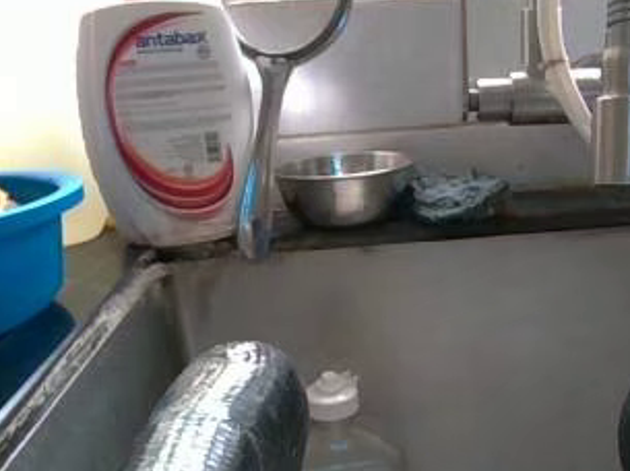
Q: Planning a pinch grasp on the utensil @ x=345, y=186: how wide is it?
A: About 75 millimetres.
